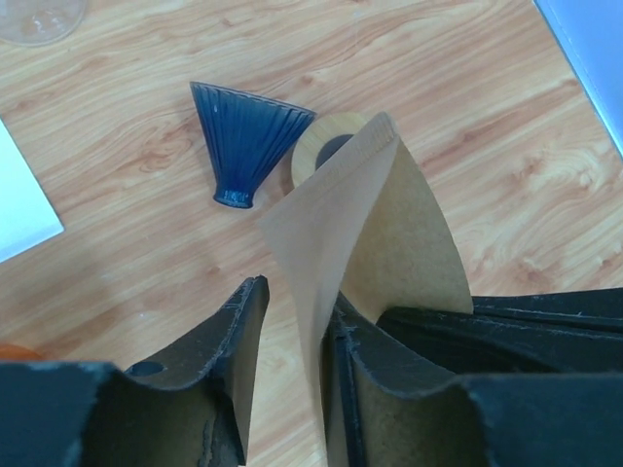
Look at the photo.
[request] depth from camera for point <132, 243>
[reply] Looks like 12.5 in.
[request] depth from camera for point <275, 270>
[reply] Looks like 13.4 in.
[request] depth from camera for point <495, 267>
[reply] Looks like 15.4 in.
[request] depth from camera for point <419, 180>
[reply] Looks like 4.5 in.
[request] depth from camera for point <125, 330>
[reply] Looks like 12.1 in.
